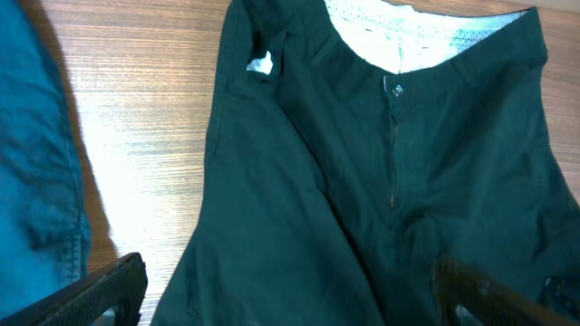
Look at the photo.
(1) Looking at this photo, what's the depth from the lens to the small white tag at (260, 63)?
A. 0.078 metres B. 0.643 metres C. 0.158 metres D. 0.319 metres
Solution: D
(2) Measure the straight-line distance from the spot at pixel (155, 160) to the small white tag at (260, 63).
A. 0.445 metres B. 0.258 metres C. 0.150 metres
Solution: C
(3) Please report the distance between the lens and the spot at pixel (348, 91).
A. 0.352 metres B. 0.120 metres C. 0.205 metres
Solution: A
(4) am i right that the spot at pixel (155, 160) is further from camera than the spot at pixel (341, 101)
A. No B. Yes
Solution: A
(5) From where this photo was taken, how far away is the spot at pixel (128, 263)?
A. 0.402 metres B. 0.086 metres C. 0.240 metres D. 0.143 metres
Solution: B
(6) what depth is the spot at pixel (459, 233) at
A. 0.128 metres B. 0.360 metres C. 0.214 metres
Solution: B
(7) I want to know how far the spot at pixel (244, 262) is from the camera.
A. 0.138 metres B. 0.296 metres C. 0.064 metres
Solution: B
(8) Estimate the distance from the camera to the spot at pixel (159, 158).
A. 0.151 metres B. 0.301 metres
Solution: B
